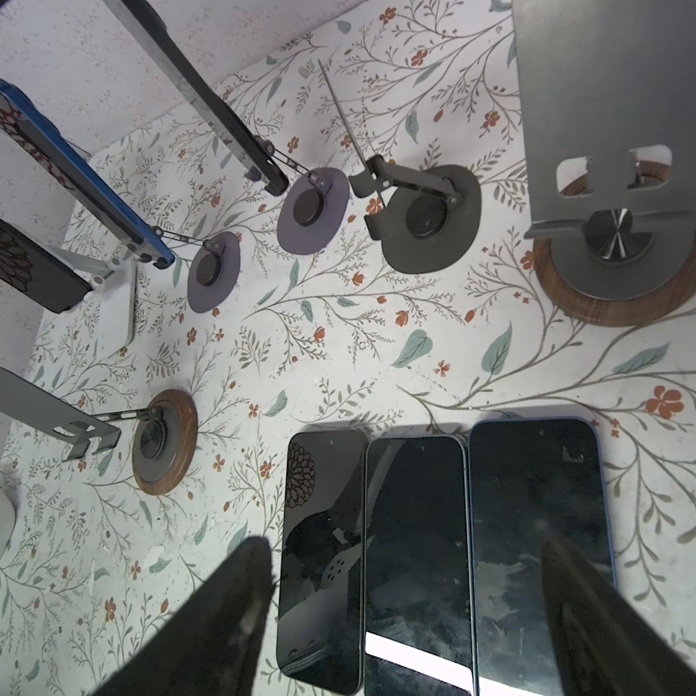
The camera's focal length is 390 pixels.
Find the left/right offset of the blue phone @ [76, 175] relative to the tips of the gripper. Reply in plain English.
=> In the left-right direction, the blue phone @ [76, 175] is displaced from the claw by 0.249 meters to the left.
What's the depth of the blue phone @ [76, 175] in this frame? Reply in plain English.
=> The camera sees the blue phone @ [76, 175] at a depth of 0.291 meters.
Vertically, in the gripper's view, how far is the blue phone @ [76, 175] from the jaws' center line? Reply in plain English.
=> The TCP, moving up or down in the tool frame to center on the blue phone @ [76, 175], needs to go 0.061 meters up.
